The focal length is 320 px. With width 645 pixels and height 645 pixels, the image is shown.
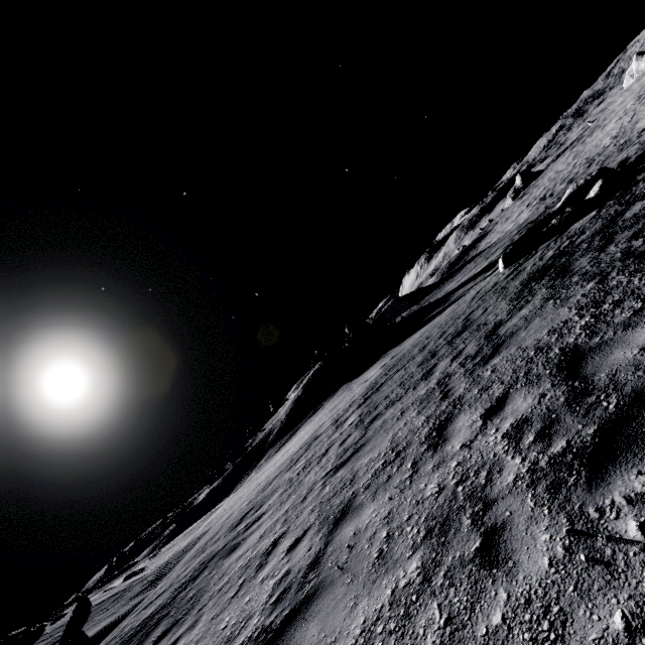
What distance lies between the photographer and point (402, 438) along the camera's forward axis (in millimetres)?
6312

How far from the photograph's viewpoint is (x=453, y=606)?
2494mm

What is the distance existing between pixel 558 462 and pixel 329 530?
3.69 meters

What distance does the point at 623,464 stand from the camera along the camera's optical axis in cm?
247

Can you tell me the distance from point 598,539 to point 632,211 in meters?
9.84

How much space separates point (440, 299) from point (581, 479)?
25.5 m

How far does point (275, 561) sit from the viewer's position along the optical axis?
5734 mm

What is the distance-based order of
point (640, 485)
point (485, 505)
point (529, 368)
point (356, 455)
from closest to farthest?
point (640, 485) < point (485, 505) < point (529, 368) < point (356, 455)

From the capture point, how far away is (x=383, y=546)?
3787 mm

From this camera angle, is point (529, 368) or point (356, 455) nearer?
point (529, 368)

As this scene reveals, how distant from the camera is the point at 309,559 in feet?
15.9

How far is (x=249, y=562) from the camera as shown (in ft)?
22.2

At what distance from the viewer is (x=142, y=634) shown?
7664mm

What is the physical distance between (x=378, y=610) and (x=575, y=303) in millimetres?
5742

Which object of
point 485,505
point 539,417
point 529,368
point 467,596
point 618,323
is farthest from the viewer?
point 529,368

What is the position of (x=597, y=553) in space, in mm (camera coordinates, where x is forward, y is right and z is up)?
(2076, 1768, -1489)

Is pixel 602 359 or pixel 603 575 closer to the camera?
pixel 603 575

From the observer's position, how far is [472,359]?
24.3ft

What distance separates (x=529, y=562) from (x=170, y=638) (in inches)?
303

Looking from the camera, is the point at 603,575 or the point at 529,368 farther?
the point at 529,368

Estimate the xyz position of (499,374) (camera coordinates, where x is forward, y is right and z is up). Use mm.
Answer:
(5578, 3059, -898)

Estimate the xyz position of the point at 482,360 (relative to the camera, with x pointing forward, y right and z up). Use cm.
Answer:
(684, 339, -80)

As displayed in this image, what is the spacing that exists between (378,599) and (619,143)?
46.9 metres
